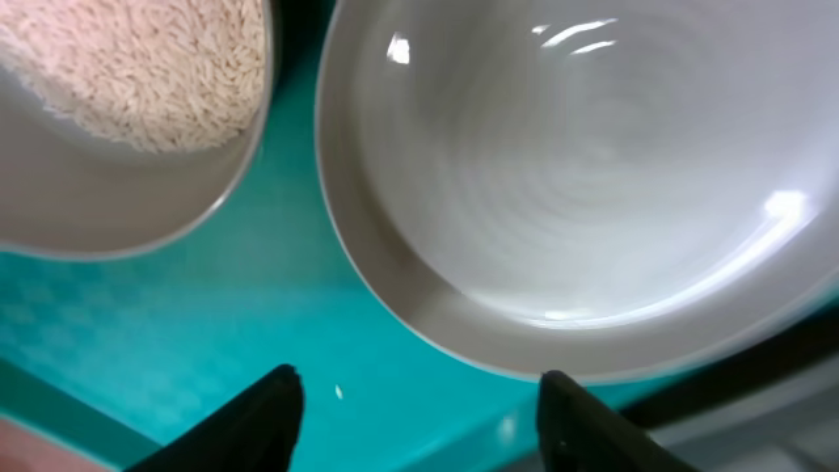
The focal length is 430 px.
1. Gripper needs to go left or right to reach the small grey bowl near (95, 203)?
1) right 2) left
2
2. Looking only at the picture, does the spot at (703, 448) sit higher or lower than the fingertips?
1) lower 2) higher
1
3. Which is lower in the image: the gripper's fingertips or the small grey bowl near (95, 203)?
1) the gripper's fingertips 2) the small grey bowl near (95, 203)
1
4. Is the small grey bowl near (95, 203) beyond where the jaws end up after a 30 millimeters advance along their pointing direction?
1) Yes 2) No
1
